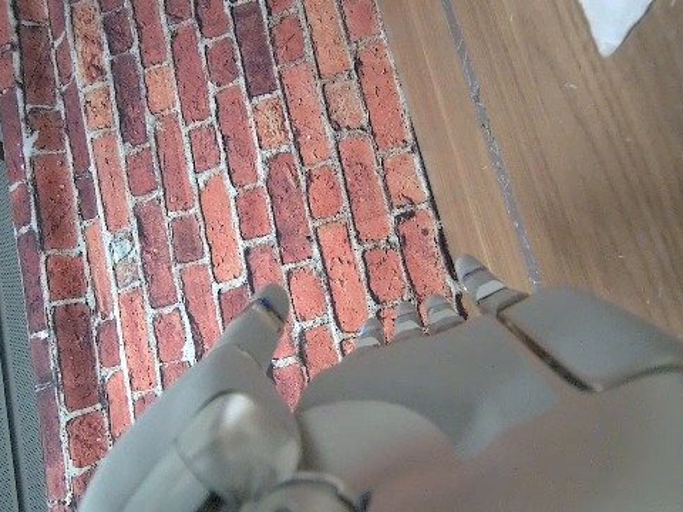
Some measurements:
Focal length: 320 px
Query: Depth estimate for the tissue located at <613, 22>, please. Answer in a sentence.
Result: The camera is 12.2 cm from the tissue located at <613, 22>.
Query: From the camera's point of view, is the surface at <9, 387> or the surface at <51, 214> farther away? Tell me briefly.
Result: Looks like the surface at <9, 387>.
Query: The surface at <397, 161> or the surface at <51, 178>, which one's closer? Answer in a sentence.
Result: The closer one is the surface at <397, 161>.
